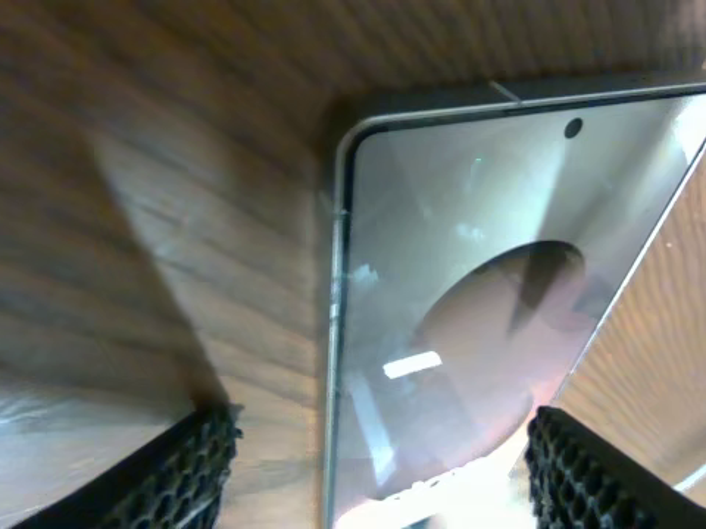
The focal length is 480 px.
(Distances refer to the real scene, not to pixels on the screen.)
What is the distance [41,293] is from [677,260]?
0.169 meters

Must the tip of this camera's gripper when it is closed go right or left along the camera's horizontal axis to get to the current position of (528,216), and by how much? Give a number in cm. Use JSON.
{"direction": "right", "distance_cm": 2.7}

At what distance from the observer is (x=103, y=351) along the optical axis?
0.075 m

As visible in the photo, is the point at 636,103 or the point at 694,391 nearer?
the point at 636,103

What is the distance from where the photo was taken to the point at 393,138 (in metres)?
0.062

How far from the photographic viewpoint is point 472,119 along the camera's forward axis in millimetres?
65

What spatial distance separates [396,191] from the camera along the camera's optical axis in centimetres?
6.8

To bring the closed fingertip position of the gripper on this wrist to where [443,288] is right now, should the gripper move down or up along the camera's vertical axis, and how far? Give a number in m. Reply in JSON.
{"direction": "up", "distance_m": 0.029}

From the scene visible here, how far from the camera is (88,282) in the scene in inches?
2.61

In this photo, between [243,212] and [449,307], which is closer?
[243,212]

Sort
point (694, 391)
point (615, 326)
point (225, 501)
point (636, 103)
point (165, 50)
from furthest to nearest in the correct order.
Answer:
1. point (694, 391)
2. point (615, 326)
3. point (225, 501)
4. point (636, 103)
5. point (165, 50)

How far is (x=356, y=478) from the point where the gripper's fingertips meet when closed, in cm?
4.3

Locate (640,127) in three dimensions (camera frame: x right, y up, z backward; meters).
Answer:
(0.049, 0.023, -0.078)

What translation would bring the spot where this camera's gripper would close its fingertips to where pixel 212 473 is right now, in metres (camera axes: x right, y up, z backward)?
(-0.032, -0.007, 0.001)

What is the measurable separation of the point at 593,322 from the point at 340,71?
0.103m

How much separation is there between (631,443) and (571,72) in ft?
1.066

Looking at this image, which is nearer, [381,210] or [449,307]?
[381,210]

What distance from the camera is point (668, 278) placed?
155 mm

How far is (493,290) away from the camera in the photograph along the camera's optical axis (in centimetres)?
9.5

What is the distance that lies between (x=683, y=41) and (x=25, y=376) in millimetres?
124

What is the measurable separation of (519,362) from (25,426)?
4.18 inches

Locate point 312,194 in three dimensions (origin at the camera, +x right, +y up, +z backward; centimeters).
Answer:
(-0.6, 1.0, -7.2)

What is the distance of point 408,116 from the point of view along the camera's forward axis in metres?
0.062

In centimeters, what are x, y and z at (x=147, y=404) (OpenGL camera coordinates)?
(-3.6, -2.5, -8.6)

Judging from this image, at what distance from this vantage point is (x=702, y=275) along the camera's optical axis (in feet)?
0.554

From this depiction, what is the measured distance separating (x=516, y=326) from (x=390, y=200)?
5.8cm

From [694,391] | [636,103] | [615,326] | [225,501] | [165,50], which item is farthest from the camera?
[694,391]
